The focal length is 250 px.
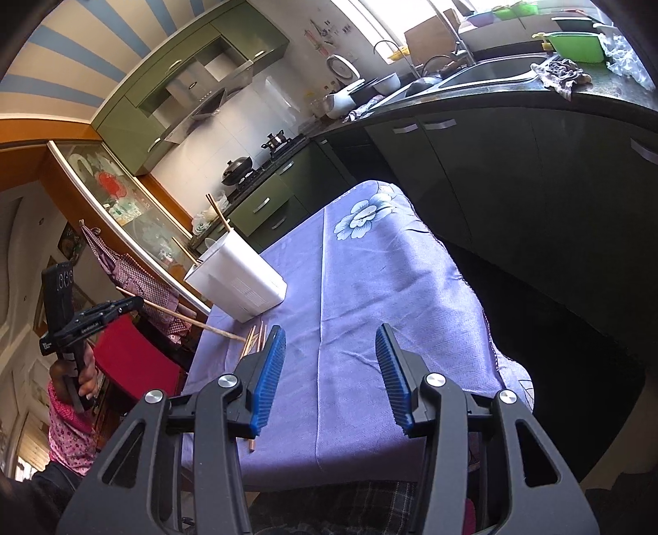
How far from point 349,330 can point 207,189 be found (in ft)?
7.79

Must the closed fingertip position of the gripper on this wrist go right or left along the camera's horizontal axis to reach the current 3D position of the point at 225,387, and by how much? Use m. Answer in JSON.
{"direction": "left", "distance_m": 0.035}

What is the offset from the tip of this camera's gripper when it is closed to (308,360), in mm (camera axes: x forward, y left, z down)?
(194, 26, 82)

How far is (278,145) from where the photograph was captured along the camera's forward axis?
1956mm

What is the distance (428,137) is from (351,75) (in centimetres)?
109.8

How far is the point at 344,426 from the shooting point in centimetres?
22.4

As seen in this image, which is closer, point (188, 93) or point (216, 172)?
point (188, 93)

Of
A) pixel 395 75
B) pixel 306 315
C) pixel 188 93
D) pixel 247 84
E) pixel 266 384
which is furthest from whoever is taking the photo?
pixel 247 84

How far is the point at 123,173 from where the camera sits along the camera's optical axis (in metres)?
1.49

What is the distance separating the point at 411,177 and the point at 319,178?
1038mm

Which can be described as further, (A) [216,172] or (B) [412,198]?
(A) [216,172]

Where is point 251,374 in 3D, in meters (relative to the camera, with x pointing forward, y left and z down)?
(0.086, 0.028, 0.038)

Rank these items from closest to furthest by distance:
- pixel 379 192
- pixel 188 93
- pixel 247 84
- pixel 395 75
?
pixel 379 192 < pixel 395 75 < pixel 188 93 < pixel 247 84

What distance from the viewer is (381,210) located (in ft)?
1.50

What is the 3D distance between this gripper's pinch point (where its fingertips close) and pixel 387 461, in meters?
0.16

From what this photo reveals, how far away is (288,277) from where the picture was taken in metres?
0.52

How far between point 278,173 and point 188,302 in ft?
3.73

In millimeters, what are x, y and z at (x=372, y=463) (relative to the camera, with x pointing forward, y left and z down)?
(185, -42, 179)

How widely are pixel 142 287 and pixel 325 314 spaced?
1.41m

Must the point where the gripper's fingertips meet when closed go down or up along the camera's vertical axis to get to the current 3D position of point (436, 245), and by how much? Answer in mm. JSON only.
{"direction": "up", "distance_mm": 75}

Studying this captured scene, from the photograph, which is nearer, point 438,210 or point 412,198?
point 438,210

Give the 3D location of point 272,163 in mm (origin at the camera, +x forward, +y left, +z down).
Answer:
(1853, 436, -858)

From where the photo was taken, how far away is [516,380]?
0.536 feet

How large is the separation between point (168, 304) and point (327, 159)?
1558mm

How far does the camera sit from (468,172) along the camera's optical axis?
64.7 cm

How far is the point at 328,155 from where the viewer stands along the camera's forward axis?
1796 mm

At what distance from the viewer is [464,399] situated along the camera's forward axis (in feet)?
0.21
